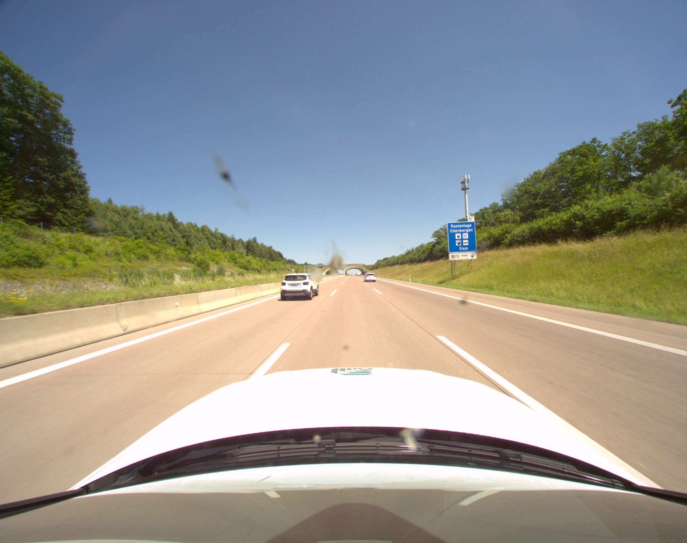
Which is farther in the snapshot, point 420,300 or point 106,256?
point 106,256

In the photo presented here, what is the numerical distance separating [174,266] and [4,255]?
2868 cm

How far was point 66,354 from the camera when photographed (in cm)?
511

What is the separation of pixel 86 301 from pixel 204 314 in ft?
12.8

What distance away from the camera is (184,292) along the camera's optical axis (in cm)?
985

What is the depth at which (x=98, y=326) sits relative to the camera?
6.26m

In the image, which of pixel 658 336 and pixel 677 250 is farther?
pixel 677 250

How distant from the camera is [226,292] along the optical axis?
1279 centimetres

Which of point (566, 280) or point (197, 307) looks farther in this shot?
point (566, 280)

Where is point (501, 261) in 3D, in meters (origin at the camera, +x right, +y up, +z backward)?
(16.02, 0.88, -26.84)

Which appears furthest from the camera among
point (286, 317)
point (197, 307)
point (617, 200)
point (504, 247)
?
point (504, 247)

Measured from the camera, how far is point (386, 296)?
53.0ft

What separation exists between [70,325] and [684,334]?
45.1 feet

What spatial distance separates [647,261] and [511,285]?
680cm

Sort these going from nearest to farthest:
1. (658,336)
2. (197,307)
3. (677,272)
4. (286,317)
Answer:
(658,336) → (286,317) → (197,307) → (677,272)

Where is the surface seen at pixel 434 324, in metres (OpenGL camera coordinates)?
(2.46, -1.53, -7.36)

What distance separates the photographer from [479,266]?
29232 millimetres

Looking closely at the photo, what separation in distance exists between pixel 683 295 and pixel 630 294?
1713 millimetres

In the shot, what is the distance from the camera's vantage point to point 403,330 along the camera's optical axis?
6623mm

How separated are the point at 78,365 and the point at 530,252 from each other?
99.4ft

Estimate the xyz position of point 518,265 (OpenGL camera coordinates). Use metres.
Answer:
(15.16, 0.38, -22.93)

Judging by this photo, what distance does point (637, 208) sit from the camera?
60.3 ft

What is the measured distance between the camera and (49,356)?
502 cm
